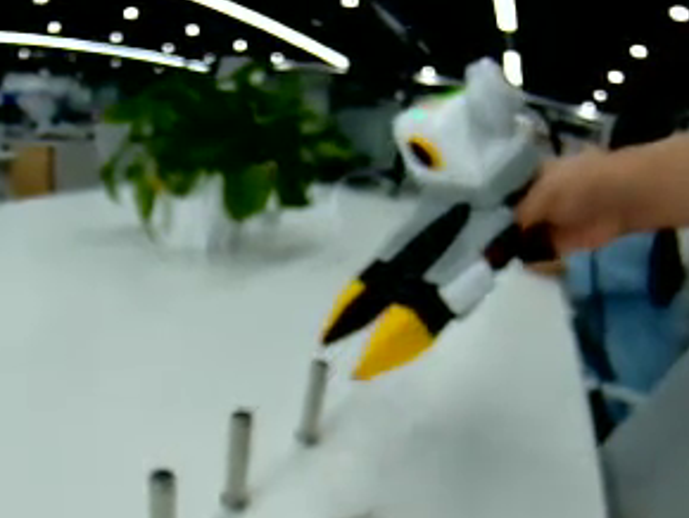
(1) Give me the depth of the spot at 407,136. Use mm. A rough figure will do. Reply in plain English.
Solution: The camera is 304 mm from the spot at 407,136.
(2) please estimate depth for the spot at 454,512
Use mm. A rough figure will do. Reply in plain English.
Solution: 270 mm from the camera.
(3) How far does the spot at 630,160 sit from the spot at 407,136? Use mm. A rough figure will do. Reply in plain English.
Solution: My estimate is 147 mm.
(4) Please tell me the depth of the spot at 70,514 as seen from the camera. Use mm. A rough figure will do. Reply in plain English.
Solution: Estimated at 206 mm.
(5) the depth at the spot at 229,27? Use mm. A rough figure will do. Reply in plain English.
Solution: About 5680 mm.
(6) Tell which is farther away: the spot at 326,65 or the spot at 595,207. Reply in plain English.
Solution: The spot at 326,65 is the more distant one.
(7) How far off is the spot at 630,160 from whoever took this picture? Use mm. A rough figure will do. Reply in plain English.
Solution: Close to 285 mm.
